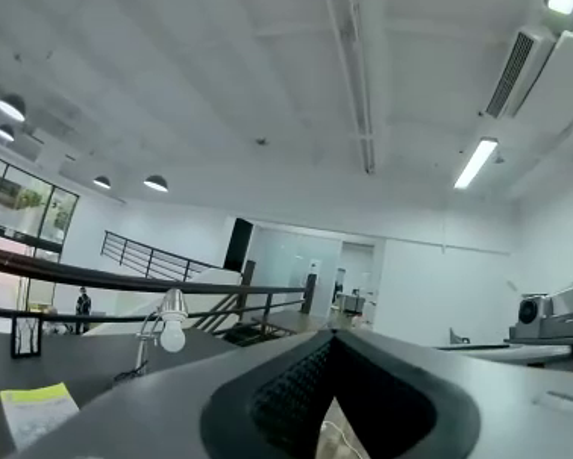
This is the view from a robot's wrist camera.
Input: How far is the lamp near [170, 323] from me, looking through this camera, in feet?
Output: Close to 1.4 feet.
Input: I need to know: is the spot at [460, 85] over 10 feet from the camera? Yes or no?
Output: No.
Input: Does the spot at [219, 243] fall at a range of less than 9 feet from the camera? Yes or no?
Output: No.
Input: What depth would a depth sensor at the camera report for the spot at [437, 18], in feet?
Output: The depth is 4.1 feet.
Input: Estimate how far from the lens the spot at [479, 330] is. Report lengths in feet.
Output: Looks like 9.2 feet.
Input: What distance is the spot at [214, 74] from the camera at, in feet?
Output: It's roughly 9.4 feet from the lens.
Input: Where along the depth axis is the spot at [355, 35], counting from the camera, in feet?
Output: 5.2 feet, roughly.
